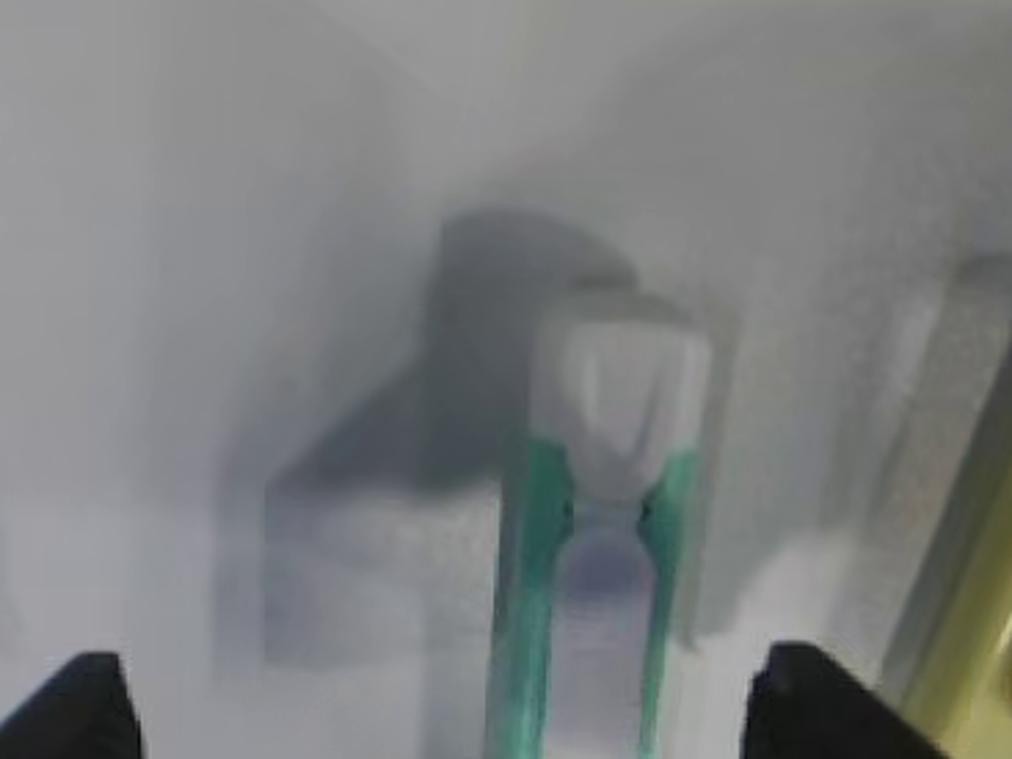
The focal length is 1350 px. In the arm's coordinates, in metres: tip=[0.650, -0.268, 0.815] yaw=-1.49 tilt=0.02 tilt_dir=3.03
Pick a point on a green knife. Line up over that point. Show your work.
Green knife: at (583, 730)
Going straight down, the gripper lands at: (430, 588)
Offset right in the picture: about 0.014 m
Offset up in the picture: about -0.007 m
Picture right, in the arm's axes = (cos(yaw), sin(yaw)) = (cos(-1.49), sin(-1.49)) = (0.081, -0.997)
Picture up, in the arm's axes = (-sin(yaw), cos(yaw)) = (0.997, 0.081)
Move = offset right * picture right + offset up * picture up = 0.014 * (0.081, -0.997) + (-0.007) * (0.997, 0.081) = (-0.006, -0.015) m
New position = tip + move = (0.650, -0.268) + (-0.006, -0.015) = (0.644, -0.283) m
Length of the move = sqrt((-0.006)^2 + (-0.015)^2) = 0.016 m
Lined up already (within 0.02 m)? 0.016 < 0.02, so yes
